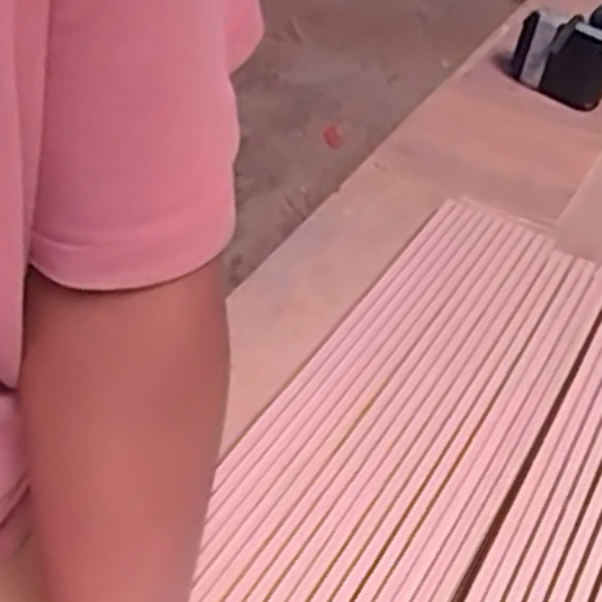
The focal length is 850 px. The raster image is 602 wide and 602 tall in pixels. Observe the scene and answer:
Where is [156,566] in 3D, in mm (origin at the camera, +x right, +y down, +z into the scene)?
(-59, 107, 332)

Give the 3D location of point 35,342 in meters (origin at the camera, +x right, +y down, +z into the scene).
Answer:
(-0.104, 0.017, 0.329)

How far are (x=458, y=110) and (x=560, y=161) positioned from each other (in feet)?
0.41

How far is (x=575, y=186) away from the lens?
873 millimetres

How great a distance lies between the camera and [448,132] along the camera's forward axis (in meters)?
0.91

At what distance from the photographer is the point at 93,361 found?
0.33 metres

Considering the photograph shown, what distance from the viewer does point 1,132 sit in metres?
0.23

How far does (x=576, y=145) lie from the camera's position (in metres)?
0.94

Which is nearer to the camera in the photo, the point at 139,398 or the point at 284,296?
the point at 139,398

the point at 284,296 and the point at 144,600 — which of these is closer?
the point at 144,600

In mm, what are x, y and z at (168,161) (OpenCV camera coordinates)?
(-45, -46, 293)

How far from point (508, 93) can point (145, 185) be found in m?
0.77

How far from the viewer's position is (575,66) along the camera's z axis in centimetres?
95.0

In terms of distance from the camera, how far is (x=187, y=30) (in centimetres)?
27.2

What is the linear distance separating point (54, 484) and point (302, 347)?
35.8cm

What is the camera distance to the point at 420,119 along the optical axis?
91.6cm

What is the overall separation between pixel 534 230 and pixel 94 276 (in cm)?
54.5

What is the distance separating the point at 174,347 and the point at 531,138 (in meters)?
0.70

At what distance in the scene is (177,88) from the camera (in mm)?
284
